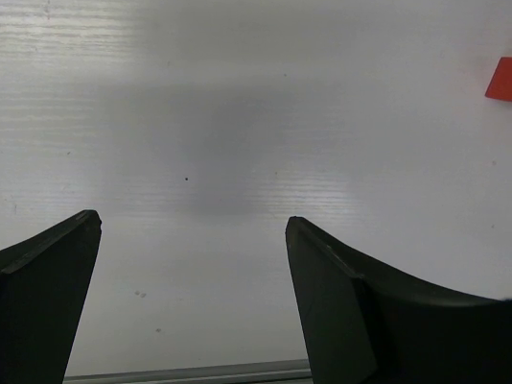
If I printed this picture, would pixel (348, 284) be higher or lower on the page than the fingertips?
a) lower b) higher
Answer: a
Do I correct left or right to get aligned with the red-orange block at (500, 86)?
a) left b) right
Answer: b
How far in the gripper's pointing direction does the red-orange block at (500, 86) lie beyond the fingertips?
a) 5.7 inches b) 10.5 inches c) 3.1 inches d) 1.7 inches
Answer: a
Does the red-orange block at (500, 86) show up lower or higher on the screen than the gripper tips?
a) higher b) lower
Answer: a
